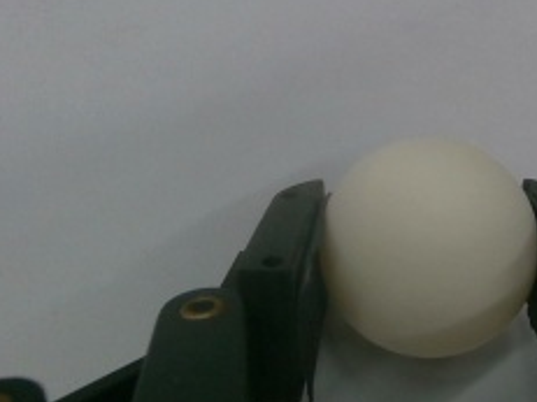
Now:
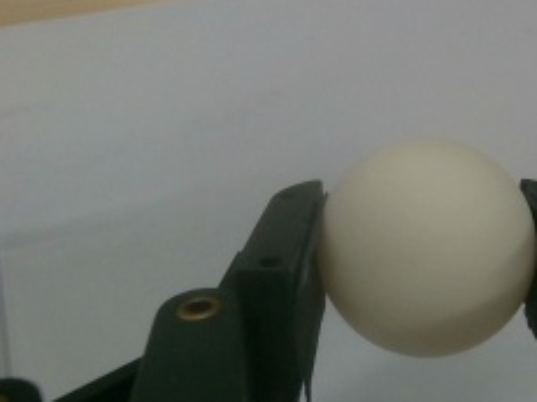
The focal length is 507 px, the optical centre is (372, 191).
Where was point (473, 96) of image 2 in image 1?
[475, 20]
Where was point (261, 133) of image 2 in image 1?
[95, 91]
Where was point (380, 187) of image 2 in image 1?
moved
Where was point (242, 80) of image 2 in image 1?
[77, 5]
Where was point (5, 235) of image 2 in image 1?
out of view
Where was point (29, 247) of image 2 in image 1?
out of view
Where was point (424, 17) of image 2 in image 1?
out of view
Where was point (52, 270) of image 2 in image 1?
out of view
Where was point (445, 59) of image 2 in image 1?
out of view
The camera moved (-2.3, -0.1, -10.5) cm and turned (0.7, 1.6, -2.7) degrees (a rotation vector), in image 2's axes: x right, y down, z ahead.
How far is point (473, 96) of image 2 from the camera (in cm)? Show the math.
In image 1: (475, 20)
Lens distortion: small
With the camera's turn undone = (475, 20) rotated by (-0.7, -1.6, 2.7) degrees = (468, 32)
Shift in y = 32 - 96 = -64 px
Pixels from centre = 32 - 191 = -159 px
Depth = (focal length * move down - pixels from centre * move ahead) / shift = (507 * (-0.1) - (-159) * (-10.5)) / (-64) = (-50.7 - 1669.5) / (-64) = -1720.2 / (-64) = 26.9 cm
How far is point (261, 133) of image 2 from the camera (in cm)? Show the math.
In image 1: (95, 91)
Lens distortion: small
With the camera's turn undone = (95, 91) rotated by (-0.7, -1.6, 2.7) degrees = (82, 82)
Shift in x = 82 - 261 = -179 px
Pixels from centre = 82 - 372 = -290 px
Depth = (focal length * move right - pixels from centre * move ahead) / shift = (507 * (-2.3) - (-290) * (-10.5)) / (-179) = (-1166.1 - 3045) / (-179) = -4211.1 / (-179) = 23.5 cm
